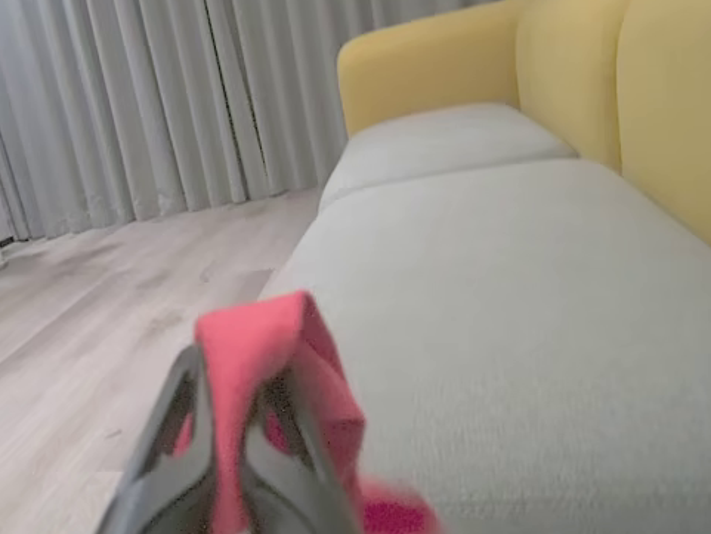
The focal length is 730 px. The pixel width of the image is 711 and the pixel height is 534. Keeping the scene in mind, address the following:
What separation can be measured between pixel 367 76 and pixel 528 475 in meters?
2.405

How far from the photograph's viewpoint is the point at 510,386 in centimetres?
58.7

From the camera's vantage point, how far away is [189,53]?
139.62 inches

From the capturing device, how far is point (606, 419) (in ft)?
1.762

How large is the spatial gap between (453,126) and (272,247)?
32.55 inches

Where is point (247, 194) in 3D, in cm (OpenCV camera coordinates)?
(-55.3, -37.1, 371.6)

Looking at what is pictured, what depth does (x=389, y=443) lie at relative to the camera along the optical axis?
0.550m

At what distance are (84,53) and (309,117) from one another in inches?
46.87

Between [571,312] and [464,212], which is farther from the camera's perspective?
[464,212]

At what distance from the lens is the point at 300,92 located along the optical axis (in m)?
3.570

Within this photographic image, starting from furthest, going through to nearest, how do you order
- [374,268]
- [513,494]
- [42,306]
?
[42,306] > [374,268] > [513,494]

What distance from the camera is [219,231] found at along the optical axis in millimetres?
3120

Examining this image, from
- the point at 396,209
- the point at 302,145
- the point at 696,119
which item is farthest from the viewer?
the point at 302,145

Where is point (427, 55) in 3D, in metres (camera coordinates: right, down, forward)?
(0.241, -0.736, 2.670)

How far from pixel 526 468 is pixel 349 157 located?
1.713m

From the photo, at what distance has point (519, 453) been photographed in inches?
20.54

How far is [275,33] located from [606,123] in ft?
7.583

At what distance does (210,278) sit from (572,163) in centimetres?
131.3

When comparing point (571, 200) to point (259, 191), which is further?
point (259, 191)

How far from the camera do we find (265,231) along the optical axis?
2.955m

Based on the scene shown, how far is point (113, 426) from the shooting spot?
1.441 meters

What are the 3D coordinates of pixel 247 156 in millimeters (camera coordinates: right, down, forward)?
(-545, -558, 3664)

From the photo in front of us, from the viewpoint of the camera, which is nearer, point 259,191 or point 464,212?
point 464,212
